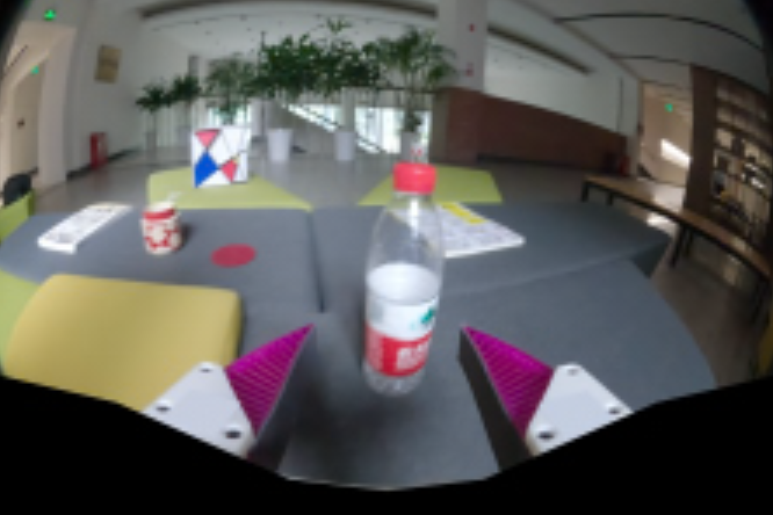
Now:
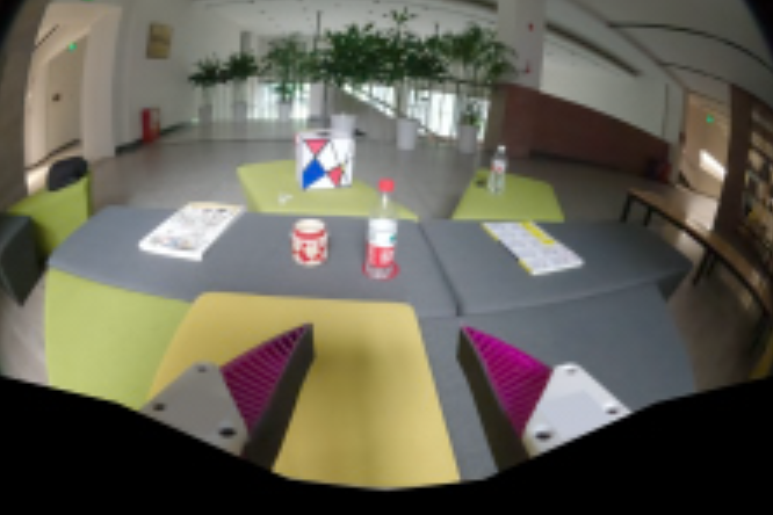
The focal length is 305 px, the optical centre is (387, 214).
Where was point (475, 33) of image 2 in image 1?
[413, 36]
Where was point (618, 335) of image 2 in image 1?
[585, 329]
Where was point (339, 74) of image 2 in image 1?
[272, 87]
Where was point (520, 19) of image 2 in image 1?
[460, 21]
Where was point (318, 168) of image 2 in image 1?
[211, 163]
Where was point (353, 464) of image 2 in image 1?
out of view
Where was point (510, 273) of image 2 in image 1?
hidden
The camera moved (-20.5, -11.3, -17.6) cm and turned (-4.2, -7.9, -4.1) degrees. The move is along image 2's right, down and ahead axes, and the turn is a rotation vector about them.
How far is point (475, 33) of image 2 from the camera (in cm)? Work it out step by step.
Match in image 1: (413, 36)
Lens distortion: too large to triangulate
Depth ≈ 352.1 cm
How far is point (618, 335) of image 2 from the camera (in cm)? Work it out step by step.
Match in image 1: (585, 329)
Lens distortion: too large to triangulate
Depth ≈ 51.8 cm
